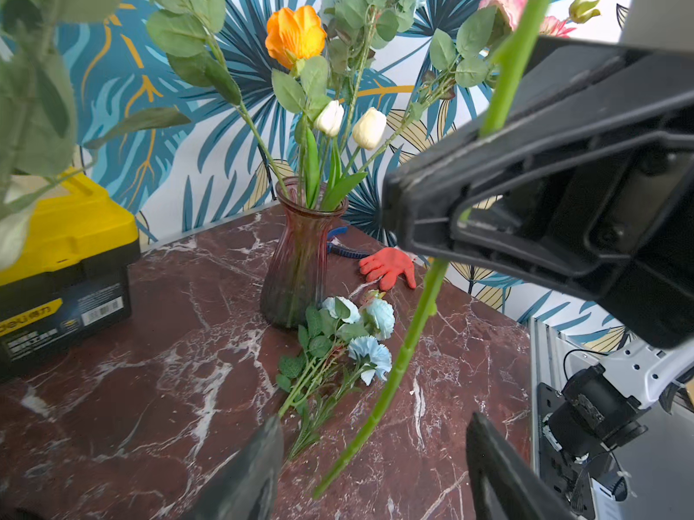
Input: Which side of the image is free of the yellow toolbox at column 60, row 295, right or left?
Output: right
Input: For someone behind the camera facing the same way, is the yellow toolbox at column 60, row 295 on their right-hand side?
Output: no
